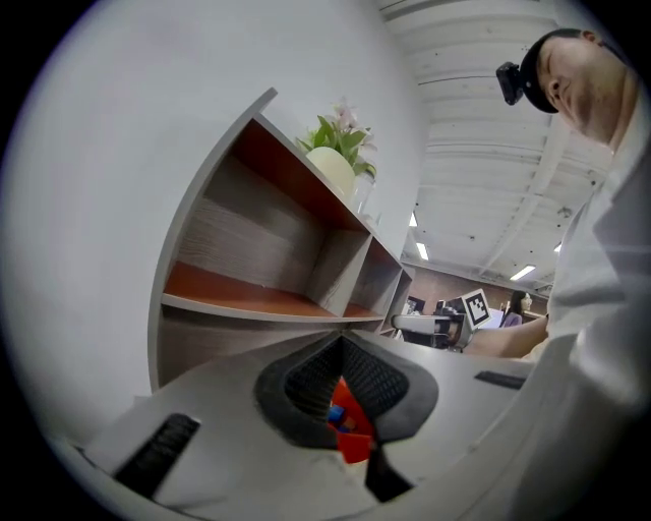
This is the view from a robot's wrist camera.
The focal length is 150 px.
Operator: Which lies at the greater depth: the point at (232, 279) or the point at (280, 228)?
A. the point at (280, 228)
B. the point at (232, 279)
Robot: A
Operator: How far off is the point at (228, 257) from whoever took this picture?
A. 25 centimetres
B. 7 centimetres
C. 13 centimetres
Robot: A
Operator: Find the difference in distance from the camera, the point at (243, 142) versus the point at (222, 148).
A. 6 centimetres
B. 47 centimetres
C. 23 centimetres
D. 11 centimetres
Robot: A
